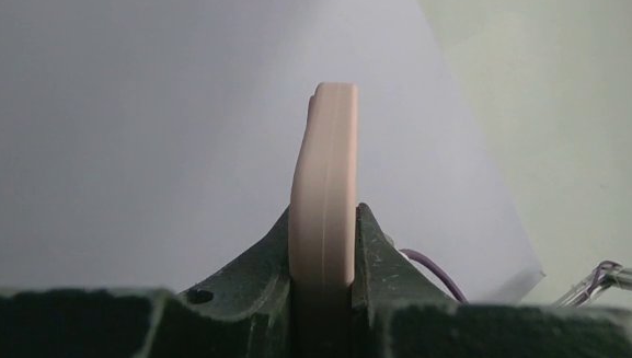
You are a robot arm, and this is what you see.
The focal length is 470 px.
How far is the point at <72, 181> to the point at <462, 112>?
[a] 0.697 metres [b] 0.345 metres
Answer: a
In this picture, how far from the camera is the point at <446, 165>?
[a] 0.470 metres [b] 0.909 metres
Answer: b
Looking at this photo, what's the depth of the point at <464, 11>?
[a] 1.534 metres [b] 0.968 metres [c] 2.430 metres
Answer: b
